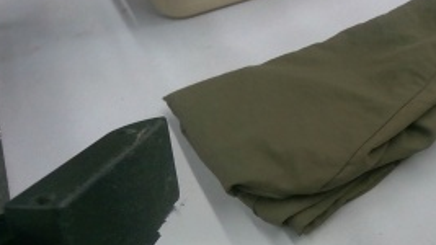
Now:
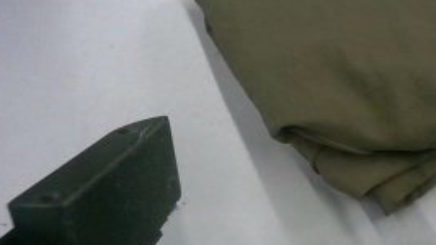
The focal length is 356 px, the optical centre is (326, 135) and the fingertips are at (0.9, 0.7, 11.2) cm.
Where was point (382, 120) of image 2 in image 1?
[290, 177]
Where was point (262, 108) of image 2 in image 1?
[220, 177]
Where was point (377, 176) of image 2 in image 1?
[291, 211]
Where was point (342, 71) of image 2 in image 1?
[266, 151]
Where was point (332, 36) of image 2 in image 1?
[261, 131]
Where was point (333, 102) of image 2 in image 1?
[261, 169]
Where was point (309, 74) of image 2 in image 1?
[247, 154]
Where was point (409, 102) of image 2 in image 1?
[304, 165]
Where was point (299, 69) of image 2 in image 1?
[241, 152]
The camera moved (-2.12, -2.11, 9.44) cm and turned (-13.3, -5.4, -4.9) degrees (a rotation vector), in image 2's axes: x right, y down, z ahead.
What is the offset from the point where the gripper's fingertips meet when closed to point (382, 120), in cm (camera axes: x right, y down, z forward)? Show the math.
Match in image 1: (290, 177)
Lens distortion: small
Corrected for the turn = (290, 177) rotated by (13.3, 5.4, 4.9) degrees = (324, 92)
Parallax in x = 324 - 382 = -58 px
Pixels from centre = 324 - 326 = -2 px
Depth = (focal length · move right - pixels from centre · move ahead) / parallax = (356 · (-2.12) - (-2) · 9.44) / (-58) = (-754.72 - (-18.88)) / (-58) = -735.84 / (-58) = 12.7 cm
Right of the camera = (x - centre x) · depth / focal length = (382 - 326) · 12.7 / 356 = 2.0 cm
Down from the camera = (y - centre y) · depth / focal length = (120 - 135) · 12.7 / 356 = -0.5 cm
From the fingertips = (right, down, depth) - fingertips = (2.0, -0.5, 12.7) - (0.9, 0.7, 11.2) = (1.1, -1.2, 1.5) cm
Would the fingertips close on that exact spot? no
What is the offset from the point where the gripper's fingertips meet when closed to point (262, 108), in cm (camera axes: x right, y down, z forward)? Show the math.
Match in image 1: (220, 177)
Lens distortion: small
Corrected for the turn = (220, 177) rotated by (13.3, 5.4, 4.9) degrees = (256, 86)
Parallax in y = 86 - 108 = -22 px
Pixels from centre = 86 - 135 = -49 px
Depth = (focal length · move down - pixels from centre · move ahead) / parallax = (356 · (-2.11) - (-49) · 9.44) / (-22) = (-751.16 - (-462.56)) / (-22) = -288.6 / (-22) = 13.1 cm
Right of the camera = (x - centre x) · depth / focal length = (262 - 326) · 13.1 / 356 = -2.4 cm
Down from the camera = (y - centre y) · depth / focal length = (108 - 135) · 13.1 / 356 = -1.0 cm
From the fingertips = (right, down, depth) - fingertips = (-2.4, -1.0, 13.1) - (0.9, 0.7, 11.2) = (-3.3, -1.7, 1.9) cm
Would the fingertips close on that exact spot? no
